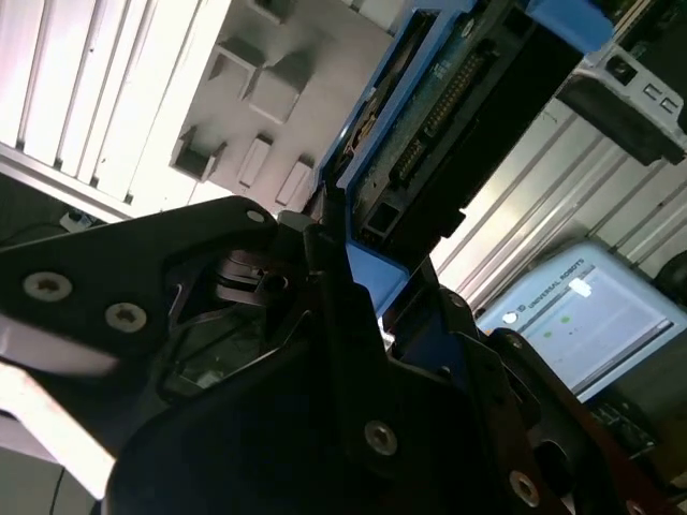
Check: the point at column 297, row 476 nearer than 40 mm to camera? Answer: no
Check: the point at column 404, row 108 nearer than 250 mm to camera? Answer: yes
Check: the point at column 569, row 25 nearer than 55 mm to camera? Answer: no
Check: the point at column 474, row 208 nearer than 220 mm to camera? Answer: no
